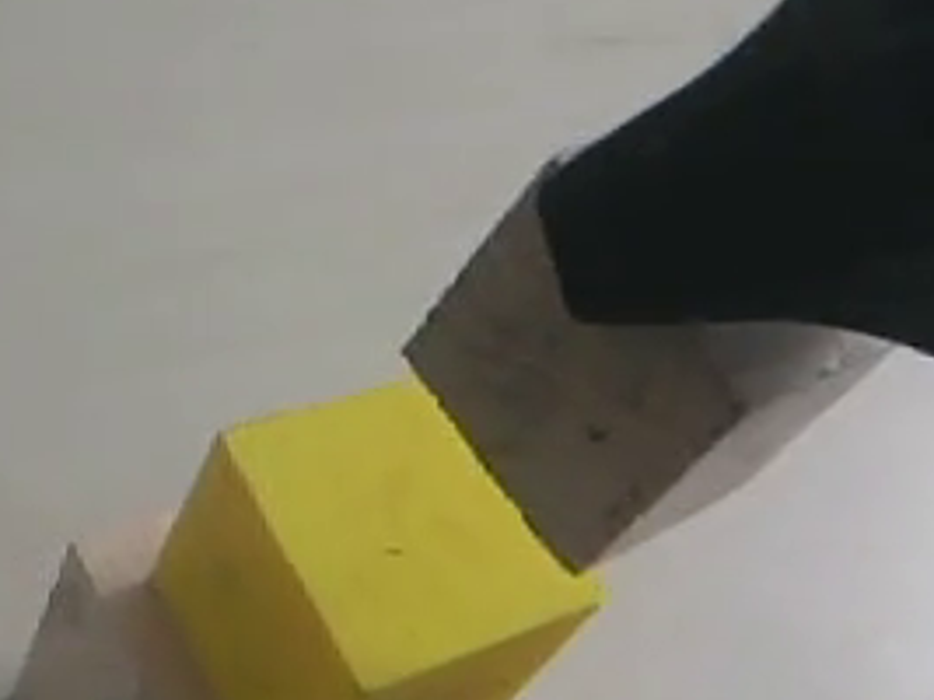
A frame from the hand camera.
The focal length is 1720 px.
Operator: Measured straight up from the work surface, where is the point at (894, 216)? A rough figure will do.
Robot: 0.30 m
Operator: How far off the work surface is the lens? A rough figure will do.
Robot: 0.41 m
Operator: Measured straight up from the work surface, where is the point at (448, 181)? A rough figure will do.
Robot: 0.00 m
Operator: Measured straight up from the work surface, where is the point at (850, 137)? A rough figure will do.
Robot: 0.30 m
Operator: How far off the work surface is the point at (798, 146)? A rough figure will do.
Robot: 0.29 m
